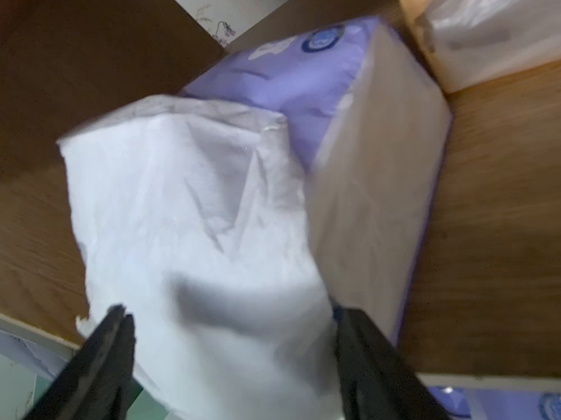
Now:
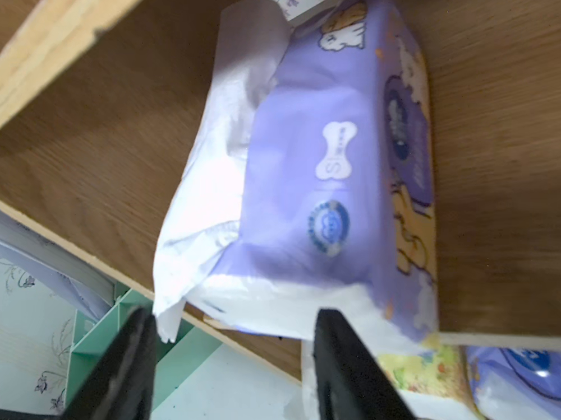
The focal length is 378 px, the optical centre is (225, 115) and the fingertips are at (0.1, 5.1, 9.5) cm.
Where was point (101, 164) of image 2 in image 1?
[3, 215]
